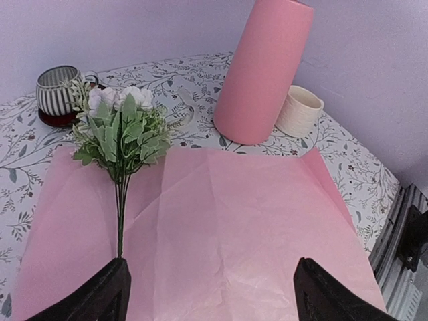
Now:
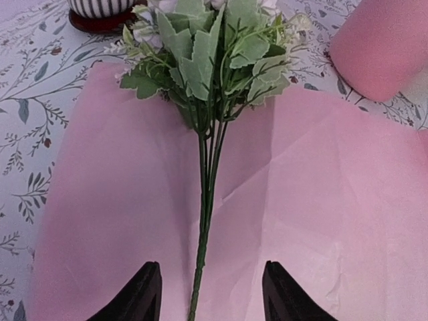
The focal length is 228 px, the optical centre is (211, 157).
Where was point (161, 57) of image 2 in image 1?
[93, 141]
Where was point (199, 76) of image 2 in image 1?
[109, 149]
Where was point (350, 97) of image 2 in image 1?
[230, 147]
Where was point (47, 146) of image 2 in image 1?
[30, 196]
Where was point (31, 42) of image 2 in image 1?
[12, 130]
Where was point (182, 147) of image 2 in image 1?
[110, 192]
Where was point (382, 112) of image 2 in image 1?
[261, 151]
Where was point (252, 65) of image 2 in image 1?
[136, 140]
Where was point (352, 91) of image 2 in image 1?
[232, 143]
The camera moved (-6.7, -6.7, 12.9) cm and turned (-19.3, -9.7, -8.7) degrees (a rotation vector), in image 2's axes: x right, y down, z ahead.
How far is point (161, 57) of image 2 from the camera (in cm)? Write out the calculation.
In image 1: (93, 141)
Lens distortion: too large to triangulate
Depth: about 15.9 cm
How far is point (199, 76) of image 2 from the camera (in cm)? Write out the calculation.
In image 1: (109, 149)
Lens distortion: too large to triangulate
Depth: about 14.5 cm
